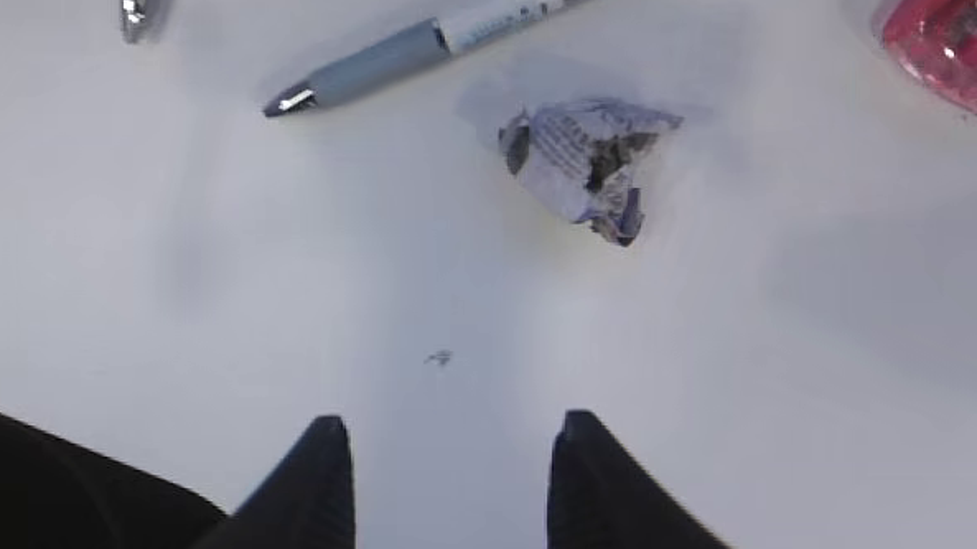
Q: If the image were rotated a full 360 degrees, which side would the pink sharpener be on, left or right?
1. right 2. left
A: 1
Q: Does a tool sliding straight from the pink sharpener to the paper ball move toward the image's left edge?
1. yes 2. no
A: 1
